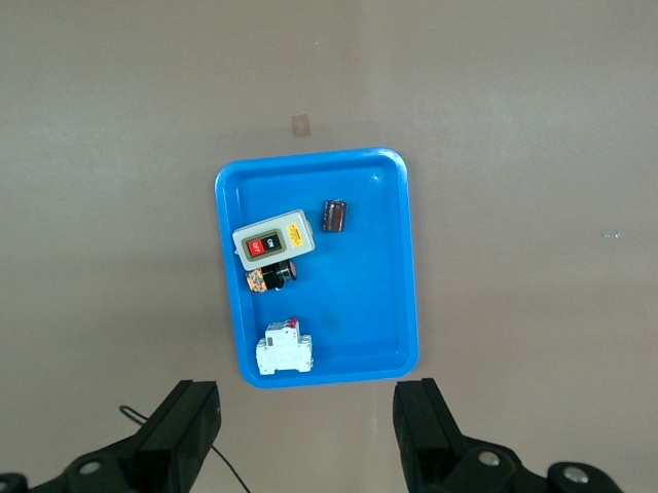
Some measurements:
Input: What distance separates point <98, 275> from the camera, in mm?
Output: 593 millimeters.
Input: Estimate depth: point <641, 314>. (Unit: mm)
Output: I'd estimate 598 millimeters.
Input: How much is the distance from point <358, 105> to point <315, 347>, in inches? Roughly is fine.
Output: It's about 14 inches.
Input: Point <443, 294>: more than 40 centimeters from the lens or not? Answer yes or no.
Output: yes
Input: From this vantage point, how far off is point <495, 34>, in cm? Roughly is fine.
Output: I'd say 54 centimeters.
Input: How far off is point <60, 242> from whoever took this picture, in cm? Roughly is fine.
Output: Point <60, 242> sits about 59 centimeters away.
